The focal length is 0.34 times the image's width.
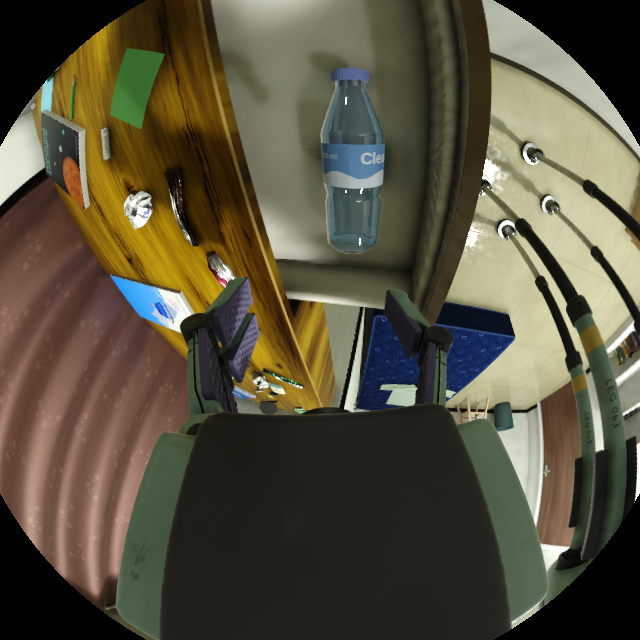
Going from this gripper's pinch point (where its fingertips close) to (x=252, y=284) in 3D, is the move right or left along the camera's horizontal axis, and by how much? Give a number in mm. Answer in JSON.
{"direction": "left", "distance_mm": 84}

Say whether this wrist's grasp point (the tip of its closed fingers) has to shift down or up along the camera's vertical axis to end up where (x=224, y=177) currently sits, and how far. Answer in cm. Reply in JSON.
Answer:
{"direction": "up", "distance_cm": 12.2}

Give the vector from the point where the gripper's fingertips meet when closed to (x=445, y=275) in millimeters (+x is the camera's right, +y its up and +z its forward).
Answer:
(130, 42, 67)

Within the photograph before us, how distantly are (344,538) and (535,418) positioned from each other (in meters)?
3.81

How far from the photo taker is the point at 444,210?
161 millimetres

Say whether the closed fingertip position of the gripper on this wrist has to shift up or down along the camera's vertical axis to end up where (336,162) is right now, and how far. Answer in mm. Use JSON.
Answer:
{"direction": "up", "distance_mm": 143}

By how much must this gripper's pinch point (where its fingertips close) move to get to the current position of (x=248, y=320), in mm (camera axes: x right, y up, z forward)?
(-46, -4, 3)

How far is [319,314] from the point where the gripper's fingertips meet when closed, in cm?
34.1

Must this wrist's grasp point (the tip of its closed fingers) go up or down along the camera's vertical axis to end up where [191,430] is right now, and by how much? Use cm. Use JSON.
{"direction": "down", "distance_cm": 3.1}

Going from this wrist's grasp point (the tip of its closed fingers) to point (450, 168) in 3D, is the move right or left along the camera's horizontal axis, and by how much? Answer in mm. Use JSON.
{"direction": "right", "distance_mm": 109}

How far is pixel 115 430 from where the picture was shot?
35.2 centimetres

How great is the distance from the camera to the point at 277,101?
6.28 inches

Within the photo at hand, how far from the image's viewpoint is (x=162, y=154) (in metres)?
0.13

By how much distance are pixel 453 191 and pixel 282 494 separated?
0.719 feet

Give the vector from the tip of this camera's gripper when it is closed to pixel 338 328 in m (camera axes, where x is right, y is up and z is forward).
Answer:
(0.091, -0.046, 0.944)

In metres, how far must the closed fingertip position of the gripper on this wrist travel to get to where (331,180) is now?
0.14

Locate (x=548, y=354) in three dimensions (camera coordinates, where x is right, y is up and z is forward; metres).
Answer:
(1.990, -0.300, 1.145)

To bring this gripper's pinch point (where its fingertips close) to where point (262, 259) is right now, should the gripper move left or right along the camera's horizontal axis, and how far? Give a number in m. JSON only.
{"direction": "left", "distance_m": 0.062}

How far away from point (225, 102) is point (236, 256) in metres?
0.16

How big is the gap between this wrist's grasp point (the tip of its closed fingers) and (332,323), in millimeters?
970
